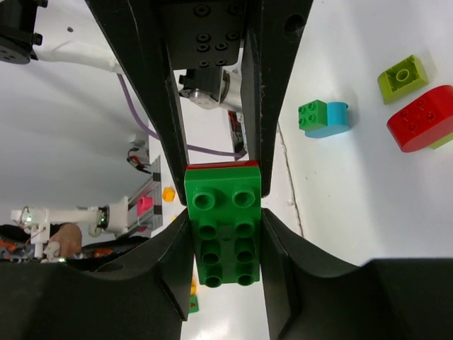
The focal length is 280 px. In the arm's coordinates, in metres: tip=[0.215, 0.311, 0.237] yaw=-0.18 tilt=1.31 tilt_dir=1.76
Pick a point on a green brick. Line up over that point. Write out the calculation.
Green brick: at (225, 236)
Spot straight below the gripper: (417, 229)
Error right in the image ≈ 0.014 m (measured in the arm's xy plane; from this camera angle, the point appears left of the landing spot)
Error up in the image ≈ -0.013 m
Image right, in the arm's axes = (cos(yaw), sin(yaw)) = (cos(-0.18), sin(-0.18)) = (0.984, -0.179)
Image up, in the arm's axes = (-sin(yaw), cos(yaw)) = (0.179, 0.984)
Move = error right × image right + error up × image up = 0.014 × (0.984, -0.179) + (-0.013) × (0.179, 0.984) = (0.011, -0.015) m
Goal = tip + move = (0.215, 0.311) + (0.011, -0.015) = (0.226, 0.296) m
Distance to move = √(0.011² + (-0.015)²) = 0.019 m
Lined up before the move (within 0.02 m)? 0.019 < 0.02, so yes
